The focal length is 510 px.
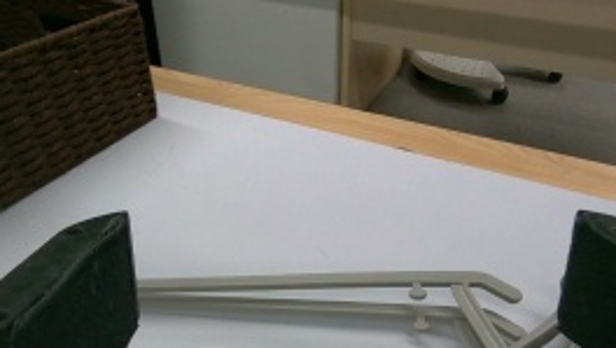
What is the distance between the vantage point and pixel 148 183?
1.454 feet

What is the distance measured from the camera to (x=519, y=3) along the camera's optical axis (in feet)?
4.375

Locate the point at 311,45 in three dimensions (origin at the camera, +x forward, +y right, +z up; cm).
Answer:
(164.7, 1.1, 40.8)

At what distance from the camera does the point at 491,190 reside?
425 mm

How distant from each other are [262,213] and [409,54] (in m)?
1.931

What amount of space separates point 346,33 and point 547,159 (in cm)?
116.8

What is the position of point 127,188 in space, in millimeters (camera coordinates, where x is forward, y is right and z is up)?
(439, -157, -12)

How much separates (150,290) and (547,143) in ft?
5.313

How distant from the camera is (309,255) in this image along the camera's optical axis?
14.35 inches

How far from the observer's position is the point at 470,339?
0.295 meters

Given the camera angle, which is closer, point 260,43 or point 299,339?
point 299,339

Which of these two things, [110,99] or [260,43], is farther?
[260,43]

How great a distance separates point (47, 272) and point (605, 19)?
1465 mm

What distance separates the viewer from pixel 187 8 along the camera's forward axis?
1.804 metres

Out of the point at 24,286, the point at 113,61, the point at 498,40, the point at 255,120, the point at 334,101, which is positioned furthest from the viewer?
the point at 334,101

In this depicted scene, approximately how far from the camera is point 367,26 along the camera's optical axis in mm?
1567

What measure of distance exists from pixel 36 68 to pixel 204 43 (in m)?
1.503

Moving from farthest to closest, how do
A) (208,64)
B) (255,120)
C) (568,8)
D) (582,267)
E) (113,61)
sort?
(208,64) → (568,8) → (255,120) → (113,61) → (582,267)

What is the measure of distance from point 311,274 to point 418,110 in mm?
1627

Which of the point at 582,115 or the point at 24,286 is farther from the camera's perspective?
the point at 582,115

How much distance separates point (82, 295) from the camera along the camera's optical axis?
73 mm

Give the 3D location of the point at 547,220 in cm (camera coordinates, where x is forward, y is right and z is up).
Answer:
(39.1, 18.5, -3.6)

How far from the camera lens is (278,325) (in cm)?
31.1
